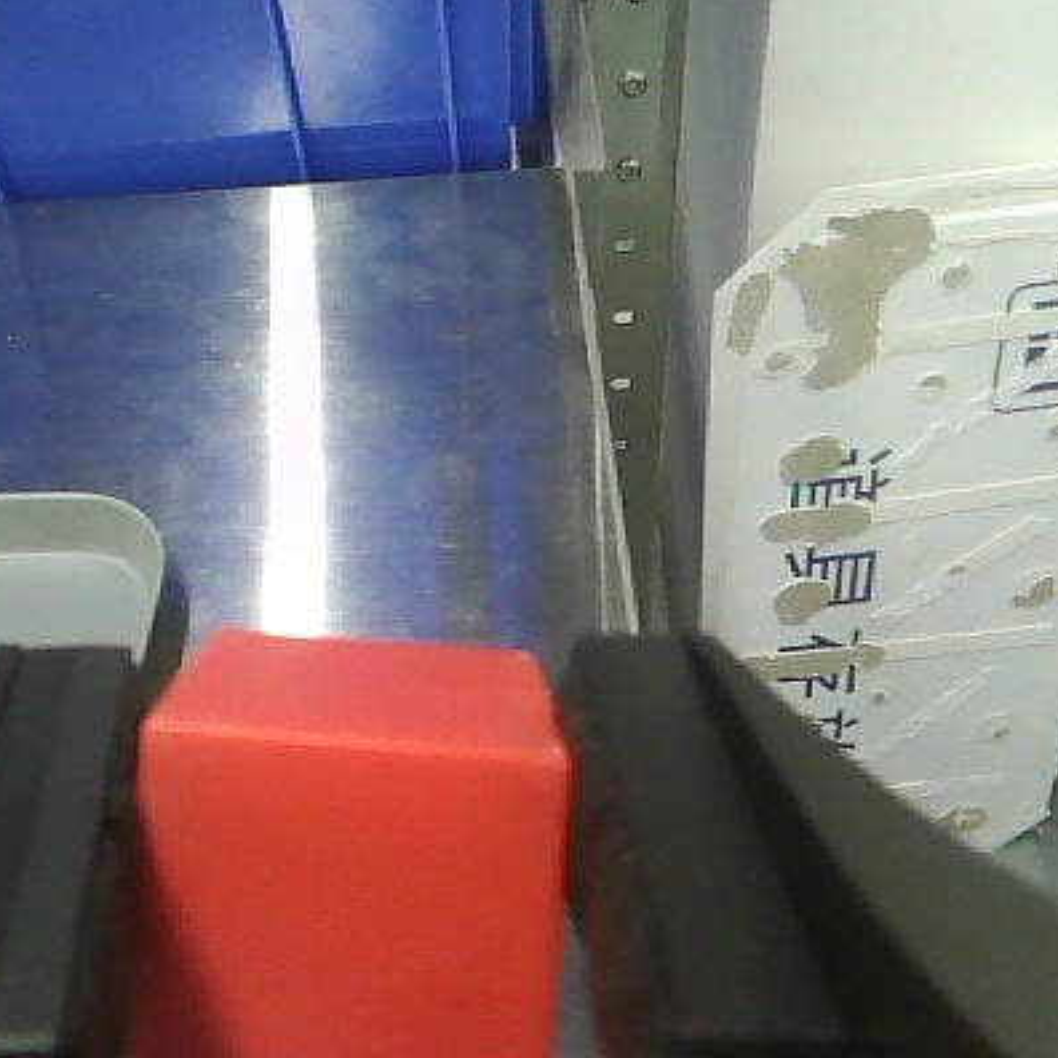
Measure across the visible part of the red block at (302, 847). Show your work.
Actual span ≈ 3.2 cm
Endpoints: (146, 843), (562, 855)
Span in the image = √((562 - 146)² + (855 - 843)²) = 416 px
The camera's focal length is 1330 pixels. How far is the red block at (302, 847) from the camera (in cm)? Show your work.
Distance from the camera = focal length × actual span / span in the image = 1330 × 3.2 / 416 = 10.2 cm
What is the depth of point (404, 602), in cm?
36.9
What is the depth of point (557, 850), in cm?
10.2
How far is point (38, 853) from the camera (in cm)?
8.8
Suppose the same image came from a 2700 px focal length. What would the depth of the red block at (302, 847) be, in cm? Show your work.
Distance from the camera = focal length × actual span / span in the image = 2700 × 3.2 / 416 = 20.8 cm
